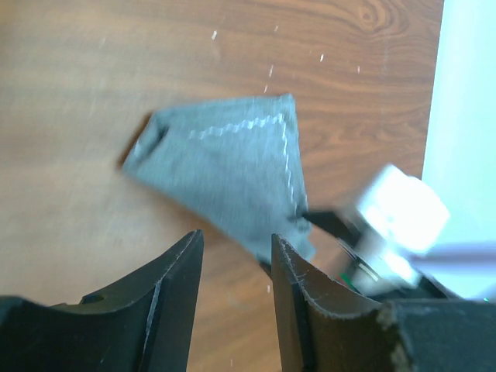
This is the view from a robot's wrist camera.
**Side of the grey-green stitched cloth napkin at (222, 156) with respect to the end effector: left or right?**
left

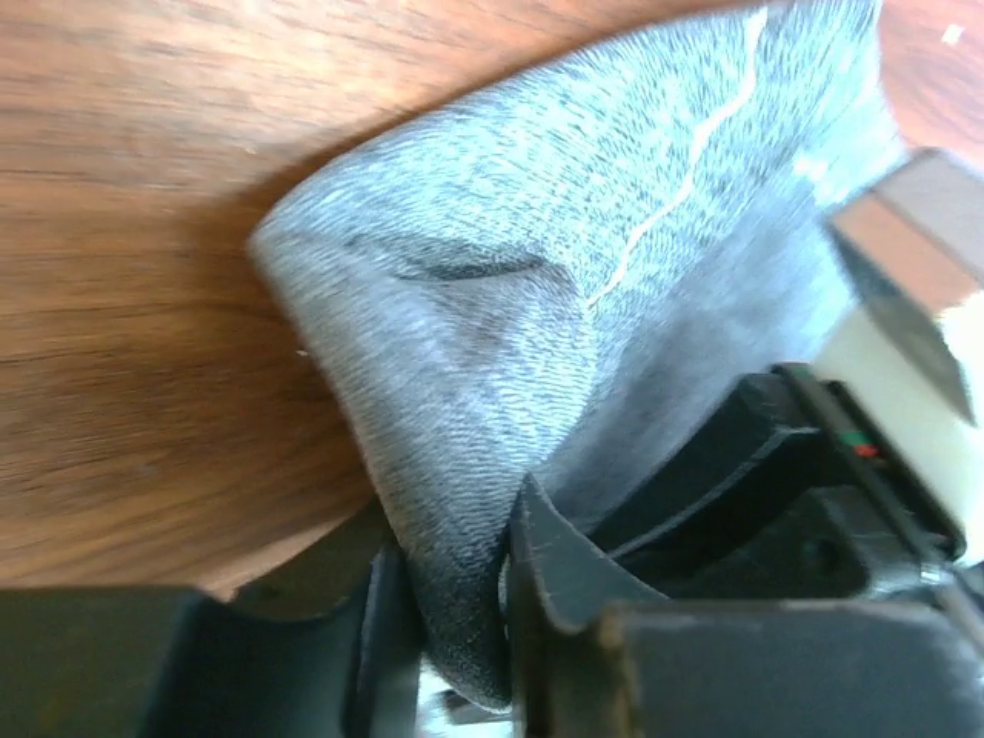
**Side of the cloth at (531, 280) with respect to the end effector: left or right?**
right

